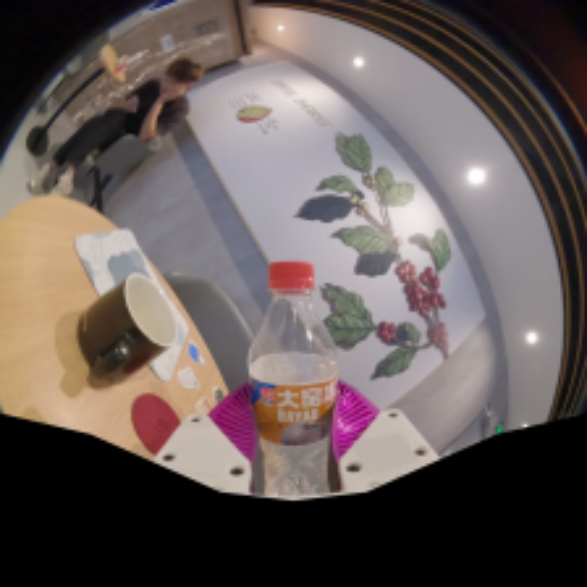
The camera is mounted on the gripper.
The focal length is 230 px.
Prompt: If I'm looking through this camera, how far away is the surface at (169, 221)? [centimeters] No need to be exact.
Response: Roughly 122 centimeters from the viewpoint.

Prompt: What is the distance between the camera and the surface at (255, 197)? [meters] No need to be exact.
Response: Depth: 1.23 meters.

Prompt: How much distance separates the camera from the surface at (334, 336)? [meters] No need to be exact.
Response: About 1.20 meters.

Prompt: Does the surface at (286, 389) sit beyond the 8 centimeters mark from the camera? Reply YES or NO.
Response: YES

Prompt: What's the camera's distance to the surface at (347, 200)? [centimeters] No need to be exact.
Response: 125 centimeters, roughly.

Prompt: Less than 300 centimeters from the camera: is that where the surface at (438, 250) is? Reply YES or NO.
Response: YES

